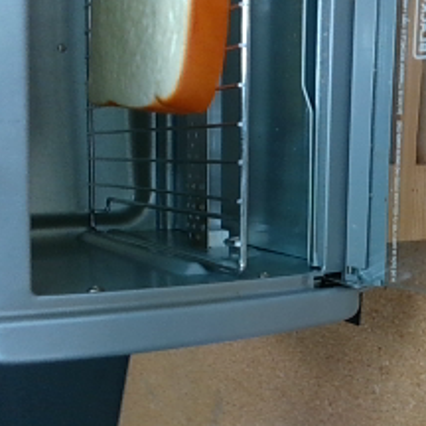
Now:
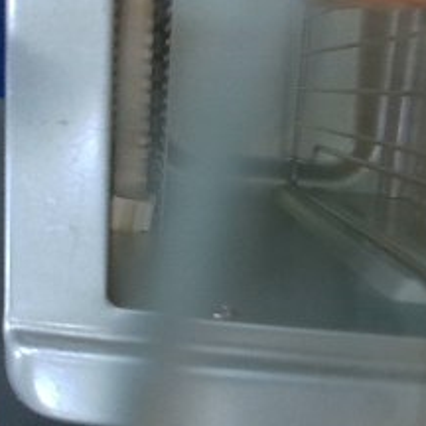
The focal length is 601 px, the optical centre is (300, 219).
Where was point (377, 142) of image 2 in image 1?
[153, 190]
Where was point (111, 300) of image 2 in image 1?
[34, 292]
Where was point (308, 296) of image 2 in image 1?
[137, 279]
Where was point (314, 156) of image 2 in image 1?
[107, 206]
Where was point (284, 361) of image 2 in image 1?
[134, 307]
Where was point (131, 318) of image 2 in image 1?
[46, 300]
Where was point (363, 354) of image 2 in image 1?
[173, 296]
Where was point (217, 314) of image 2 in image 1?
[92, 290]
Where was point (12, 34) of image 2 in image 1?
out of view
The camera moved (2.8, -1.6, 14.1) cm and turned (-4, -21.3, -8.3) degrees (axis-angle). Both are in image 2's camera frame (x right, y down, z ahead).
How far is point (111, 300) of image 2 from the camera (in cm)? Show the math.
In image 1: (34, 292)
Lens distortion: small
With the camera's turn undone = (34, 292) rotated by (4, 21.3, 8.3) degrees = (269, 225)
Disparity in x = 269 - 111 = 158 px
Pixels from centre = 269 - 300 = -31 px
Depth = (focal length * move right - pixels from centre * move ahead) / disparity = (601 * 2.8 - (-31) * 14.1) / 158 = (1682.8 - (-437.1)) / 158 = 2119.9 / 158 = 13.4 cm
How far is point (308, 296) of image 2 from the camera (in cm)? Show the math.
In image 1: (137, 279)
Lens distortion: small
With the camera's turn undone = (137, 279) rotated by (4, 21.3, 8.3) degrees = (360, 228)
Disparity in y = 228 - 296 = -68 px
Pixels from centre = 228 - 219 = 9 px
Depth = (focal length * move down - pixels from centre * move ahead) / disparity = (601 * (-1.6) - 9 * 14.1) / (-68) = (-961.6 - 126.9) / (-68) = -1088.5 / (-68) = 16.0 cm
